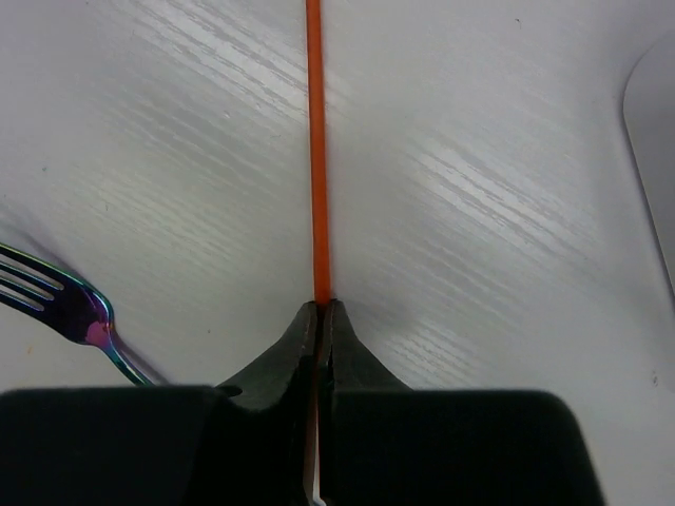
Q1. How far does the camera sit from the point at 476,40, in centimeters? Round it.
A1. 12 centimeters.

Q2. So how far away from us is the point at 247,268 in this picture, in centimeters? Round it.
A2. 14 centimeters.

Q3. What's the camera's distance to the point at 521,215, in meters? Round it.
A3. 0.14 meters.

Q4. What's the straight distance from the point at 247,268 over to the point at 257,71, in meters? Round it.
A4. 0.06 meters.

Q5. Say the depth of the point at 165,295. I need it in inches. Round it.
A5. 6 inches.

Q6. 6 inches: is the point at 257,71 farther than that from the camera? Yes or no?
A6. No.

